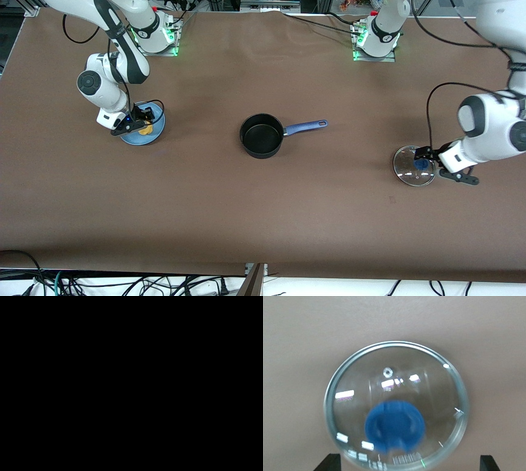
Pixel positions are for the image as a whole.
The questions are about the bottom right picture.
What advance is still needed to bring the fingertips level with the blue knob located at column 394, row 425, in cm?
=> 7.1 centimeters
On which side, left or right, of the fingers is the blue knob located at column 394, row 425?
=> left
